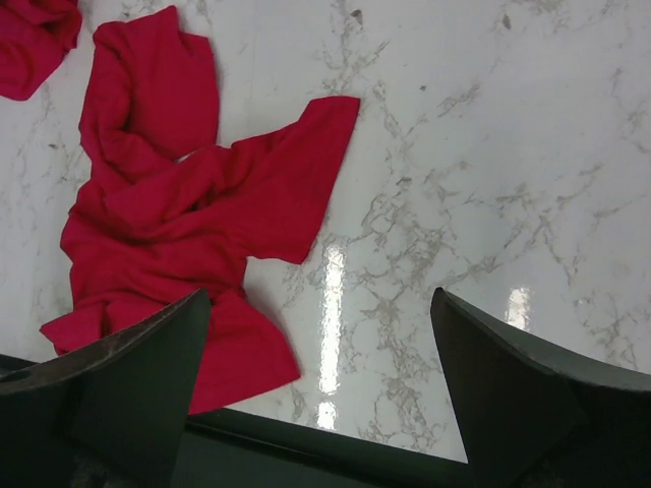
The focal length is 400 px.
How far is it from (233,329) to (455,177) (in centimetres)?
25.0

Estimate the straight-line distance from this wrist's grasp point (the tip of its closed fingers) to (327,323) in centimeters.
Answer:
22.1

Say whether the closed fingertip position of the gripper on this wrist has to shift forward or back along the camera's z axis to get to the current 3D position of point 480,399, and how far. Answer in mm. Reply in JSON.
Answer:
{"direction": "back", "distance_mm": 45}

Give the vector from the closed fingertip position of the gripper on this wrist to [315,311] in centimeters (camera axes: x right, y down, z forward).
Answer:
(-0.5, 4.1, 22.0)

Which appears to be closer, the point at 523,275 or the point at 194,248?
the point at 523,275

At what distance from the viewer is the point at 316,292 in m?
0.369

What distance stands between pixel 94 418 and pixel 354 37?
0.376 m

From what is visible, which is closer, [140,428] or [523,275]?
[140,428]

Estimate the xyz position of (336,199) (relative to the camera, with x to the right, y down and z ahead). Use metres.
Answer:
(0.011, -0.042, 0.366)

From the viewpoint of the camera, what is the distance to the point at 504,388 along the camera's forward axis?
90 mm

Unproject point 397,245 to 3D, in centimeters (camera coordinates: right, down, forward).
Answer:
(6.3, 0.1, 34.4)

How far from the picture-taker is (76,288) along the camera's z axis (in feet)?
1.503

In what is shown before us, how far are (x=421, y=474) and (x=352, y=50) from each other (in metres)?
0.379

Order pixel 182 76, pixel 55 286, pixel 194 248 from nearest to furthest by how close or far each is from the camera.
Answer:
pixel 194 248 → pixel 182 76 → pixel 55 286

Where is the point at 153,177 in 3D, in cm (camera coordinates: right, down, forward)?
(-16.5, -6.5, 38.3)

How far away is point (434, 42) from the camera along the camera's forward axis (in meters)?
0.339

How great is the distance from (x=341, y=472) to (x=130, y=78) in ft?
1.547

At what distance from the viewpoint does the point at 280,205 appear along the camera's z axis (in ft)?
1.228

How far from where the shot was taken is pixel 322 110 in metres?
0.367

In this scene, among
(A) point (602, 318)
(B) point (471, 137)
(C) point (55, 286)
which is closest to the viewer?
(A) point (602, 318)

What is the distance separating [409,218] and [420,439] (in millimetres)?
186

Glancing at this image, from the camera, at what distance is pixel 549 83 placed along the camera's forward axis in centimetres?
30.5

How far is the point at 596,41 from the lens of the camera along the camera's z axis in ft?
0.968

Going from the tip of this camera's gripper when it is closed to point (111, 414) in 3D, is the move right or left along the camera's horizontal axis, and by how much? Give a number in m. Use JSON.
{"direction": "left", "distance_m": 0.042}

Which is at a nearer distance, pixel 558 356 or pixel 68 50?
pixel 558 356

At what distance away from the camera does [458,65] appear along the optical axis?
0.331 m
